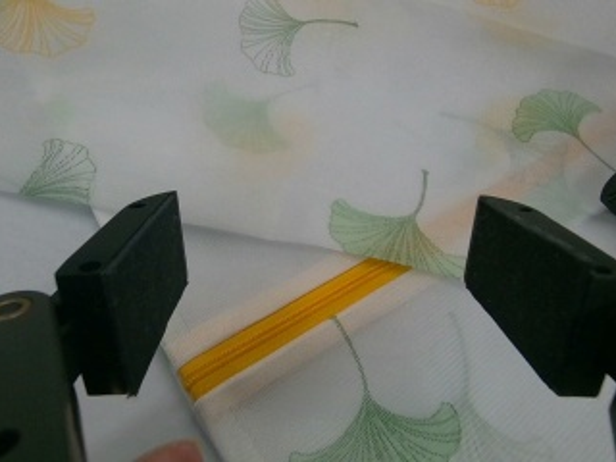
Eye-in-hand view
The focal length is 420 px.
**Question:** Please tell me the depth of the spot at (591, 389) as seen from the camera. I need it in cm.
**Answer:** approx. 7.9 centimetres

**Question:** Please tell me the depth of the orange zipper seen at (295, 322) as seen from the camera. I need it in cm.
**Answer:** approx. 14.4 centimetres

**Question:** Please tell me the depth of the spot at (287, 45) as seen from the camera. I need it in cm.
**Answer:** approx. 24.1 centimetres

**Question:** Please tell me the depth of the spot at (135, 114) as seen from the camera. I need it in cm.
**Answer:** approx. 19.6 centimetres

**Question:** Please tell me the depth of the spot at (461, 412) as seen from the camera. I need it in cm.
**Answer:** approx. 13.4 centimetres

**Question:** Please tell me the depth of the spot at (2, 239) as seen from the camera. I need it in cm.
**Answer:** approx. 15.2 centimetres

